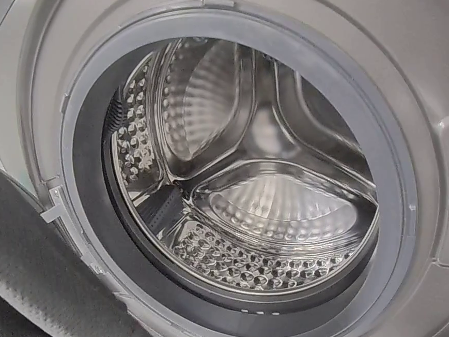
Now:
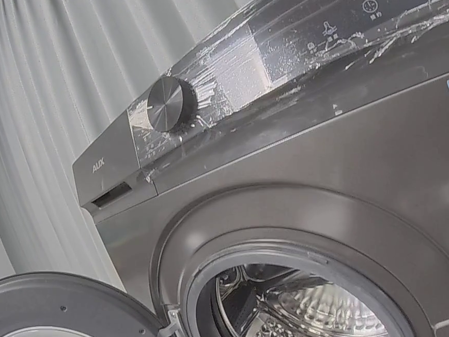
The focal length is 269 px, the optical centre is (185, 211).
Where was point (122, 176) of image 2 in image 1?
out of view
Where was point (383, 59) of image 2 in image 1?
out of view
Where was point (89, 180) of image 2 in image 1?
out of view
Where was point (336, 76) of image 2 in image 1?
out of view
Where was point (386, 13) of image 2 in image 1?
out of view
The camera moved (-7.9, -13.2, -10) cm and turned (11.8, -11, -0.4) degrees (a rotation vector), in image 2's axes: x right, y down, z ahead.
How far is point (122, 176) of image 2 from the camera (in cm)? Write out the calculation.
Same point in image 1: out of view, so can't triangulate
Estimated depth ≈ 36.8 cm
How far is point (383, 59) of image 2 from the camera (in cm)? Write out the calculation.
Same point in image 1: out of view, so can't triangulate
Estimated depth ≈ 14.6 cm
